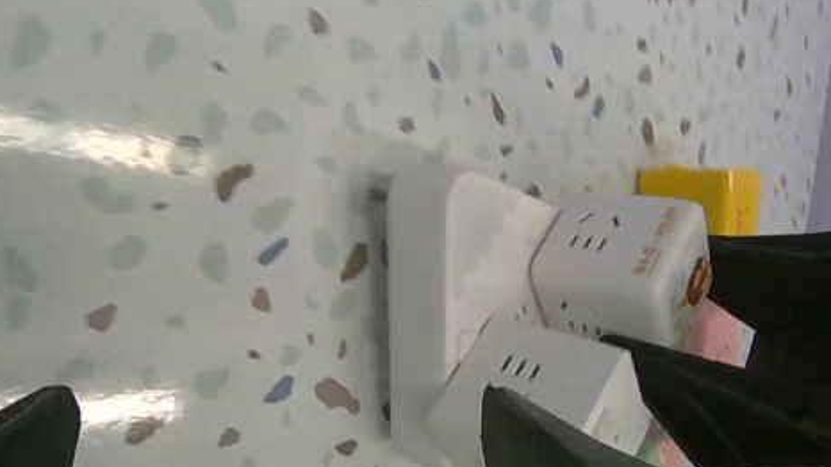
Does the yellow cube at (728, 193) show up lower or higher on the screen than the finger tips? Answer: The yellow cube at (728, 193) is higher in the picture.
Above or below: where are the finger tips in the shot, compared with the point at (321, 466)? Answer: In the shot, the finger tips are above the point at (321, 466).
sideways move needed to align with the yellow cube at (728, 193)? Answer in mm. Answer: That's 268 mm right.
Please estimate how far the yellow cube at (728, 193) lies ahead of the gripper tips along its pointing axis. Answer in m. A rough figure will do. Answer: 0.25 m more.
